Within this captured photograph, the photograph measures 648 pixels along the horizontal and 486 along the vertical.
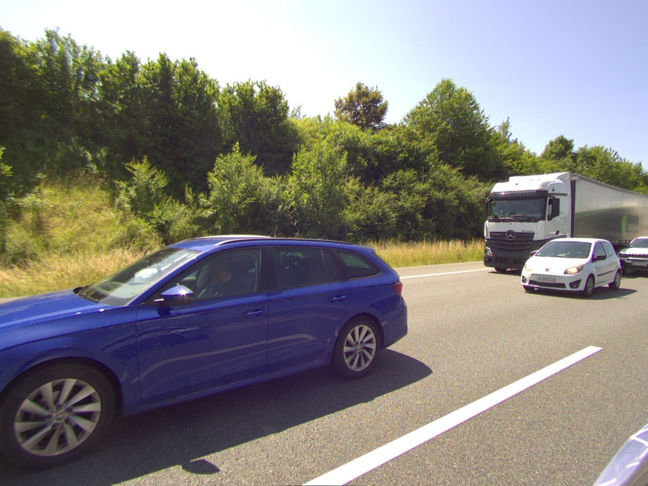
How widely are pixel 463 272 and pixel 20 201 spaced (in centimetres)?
1749

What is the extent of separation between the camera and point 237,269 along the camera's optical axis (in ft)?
13.2

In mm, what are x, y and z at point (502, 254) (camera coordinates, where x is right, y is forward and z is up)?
(7093, 16030, -441)

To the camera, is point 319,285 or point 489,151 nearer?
point 319,285

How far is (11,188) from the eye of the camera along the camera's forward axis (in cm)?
1661

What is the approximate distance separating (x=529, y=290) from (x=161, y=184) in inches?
608

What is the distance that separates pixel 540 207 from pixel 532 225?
2268mm

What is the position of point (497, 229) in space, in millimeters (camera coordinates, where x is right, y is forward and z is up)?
(6969, 16232, 521)

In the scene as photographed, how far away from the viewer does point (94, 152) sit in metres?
20.6

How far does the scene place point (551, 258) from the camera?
10.8m

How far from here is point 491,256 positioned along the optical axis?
54.1ft

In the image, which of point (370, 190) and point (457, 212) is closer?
point (370, 190)

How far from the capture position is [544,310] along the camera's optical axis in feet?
26.9

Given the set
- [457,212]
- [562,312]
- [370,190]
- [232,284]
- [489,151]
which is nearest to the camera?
[232,284]

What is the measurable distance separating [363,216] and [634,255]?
41.0 ft

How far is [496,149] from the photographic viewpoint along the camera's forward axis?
3560cm

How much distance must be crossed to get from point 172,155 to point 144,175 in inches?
194

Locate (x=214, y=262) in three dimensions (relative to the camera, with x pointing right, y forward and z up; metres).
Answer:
(-0.93, 3.40, -0.16)

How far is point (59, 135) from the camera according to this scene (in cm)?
2087

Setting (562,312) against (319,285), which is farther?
(562,312)

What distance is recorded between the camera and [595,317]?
7.54 m

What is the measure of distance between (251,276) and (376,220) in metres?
20.3

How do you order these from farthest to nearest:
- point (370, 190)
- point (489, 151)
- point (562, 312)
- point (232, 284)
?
point (489, 151) → point (370, 190) → point (562, 312) → point (232, 284)
